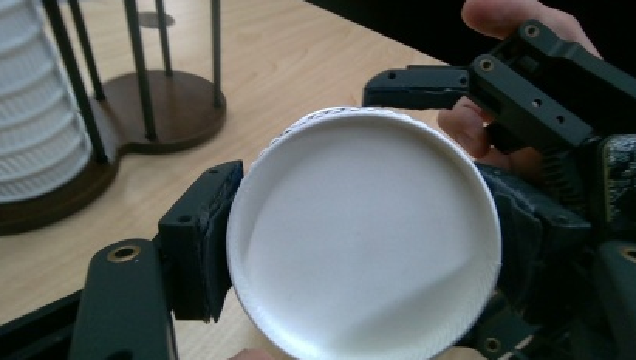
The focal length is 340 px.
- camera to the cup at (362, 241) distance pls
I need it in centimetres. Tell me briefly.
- The cup at (362, 241) appears at a camera distance of 8.2 centimetres.
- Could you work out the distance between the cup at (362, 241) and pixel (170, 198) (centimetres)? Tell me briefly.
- The 3D distance between the cup at (362, 241) and pixel (170, 198) comes to 18.4 centimetres.
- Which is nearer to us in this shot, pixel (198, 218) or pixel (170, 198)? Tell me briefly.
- Between pixel (198, 218) and pixel (170, 198), the one closer to the camera is pixel (198, 218).
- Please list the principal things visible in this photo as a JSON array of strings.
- ["white round object", "dark gripper", "human fingers", "stack of white ribbed items", "stand with dark rods and a brown base", "light wooden table"]
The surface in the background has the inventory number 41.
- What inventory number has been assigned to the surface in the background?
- The surface has been assigned the inventory number 41.
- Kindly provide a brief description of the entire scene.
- A dark jointed gripper holds a white, round, cup-like object above a light wooden surface. At the left, a stack of white ribbed items stands among dark upright rods on a dark brown base. Part of a person's hand is visible near the upper right.
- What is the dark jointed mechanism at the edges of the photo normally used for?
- Grasping and holding objects.
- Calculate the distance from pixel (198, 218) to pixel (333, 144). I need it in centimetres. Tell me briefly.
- Straight-line distance, pixel (198, 218) to pixel (333, 144): 3.5 centimetres.
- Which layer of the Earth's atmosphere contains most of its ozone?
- The stratosphere contains most of the ozone in the Earth's atmosphere.
